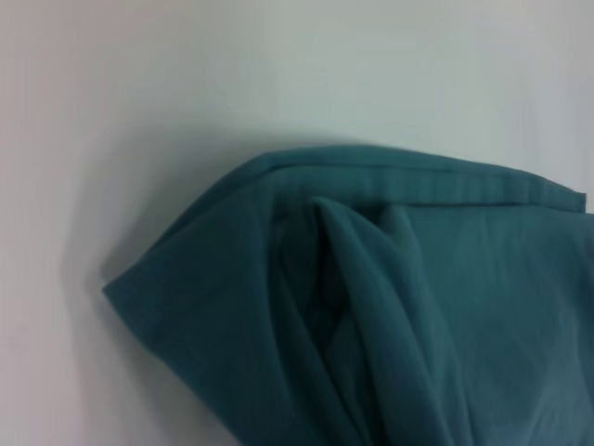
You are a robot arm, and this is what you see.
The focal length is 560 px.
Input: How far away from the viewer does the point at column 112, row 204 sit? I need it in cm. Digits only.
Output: 18.1
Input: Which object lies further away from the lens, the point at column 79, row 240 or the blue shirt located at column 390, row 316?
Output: blue shirt located at column 390, row 316
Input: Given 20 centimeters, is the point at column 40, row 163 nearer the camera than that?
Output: Yep.
